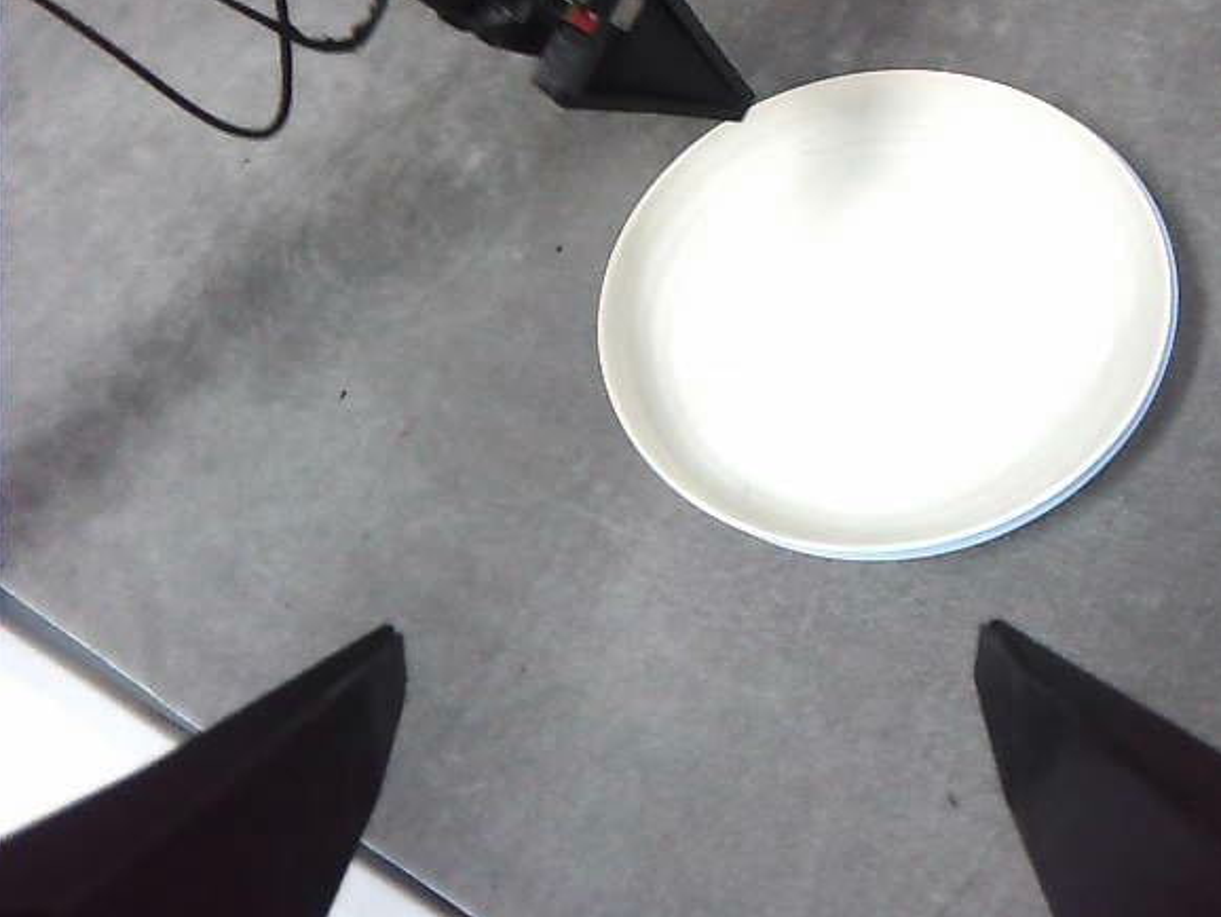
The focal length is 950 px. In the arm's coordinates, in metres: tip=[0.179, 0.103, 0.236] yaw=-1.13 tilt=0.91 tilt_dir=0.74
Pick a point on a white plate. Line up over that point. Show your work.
White plate: at (888, 307)
Spot straight below the gripper: (925, 820)
Error right in the image ~ 0.006 m, ignoring height (the point only appears left of the landing spot because of the viewpoint)
Error up in the image ~ 0.187 m
Image right, in the arm's axes = (cos(yaw), sin(yaw)) = (cos(-1.13), sin(-1.13)) = (0.427, -0.904)
Image up, in the arm's axes = (-sin(yaw), cos(yaw)) = (0.904, 0.427)
Move = error right * image right + error up * image up = 0.006 * (0.427, -0.904) + 0.187 * (0.904, 0.427) = (0.172, 0.074) m
New position = tip + move = (0.179, 0.103) + (0.172, 0.074) = (0.351, 0.177) m
Distance to move = sqrt(0.172**2 + 0.074**2) = 0.187 m
Lined up before moving (within 0.02 m)? 0.187 >= 0.02, so no
